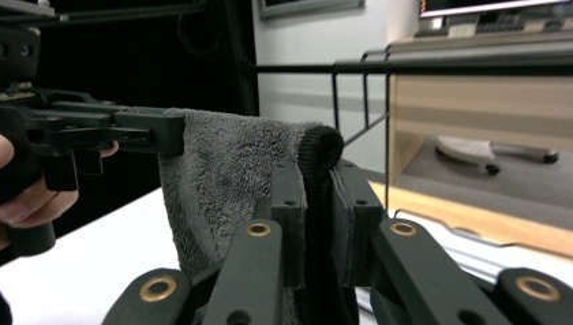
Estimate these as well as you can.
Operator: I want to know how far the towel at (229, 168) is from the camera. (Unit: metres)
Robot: Somewhere near 0.156 m.
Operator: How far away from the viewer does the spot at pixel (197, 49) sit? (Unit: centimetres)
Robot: It's 153.1 cm away.
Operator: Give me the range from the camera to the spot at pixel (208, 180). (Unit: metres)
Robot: The depth is 0.165 m.
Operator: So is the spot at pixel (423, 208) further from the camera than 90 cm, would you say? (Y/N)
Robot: N
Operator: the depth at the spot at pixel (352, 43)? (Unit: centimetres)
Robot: About 144.6 cm from the camera.
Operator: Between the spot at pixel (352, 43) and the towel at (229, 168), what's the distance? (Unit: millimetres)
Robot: They're about 1462 mm apart.
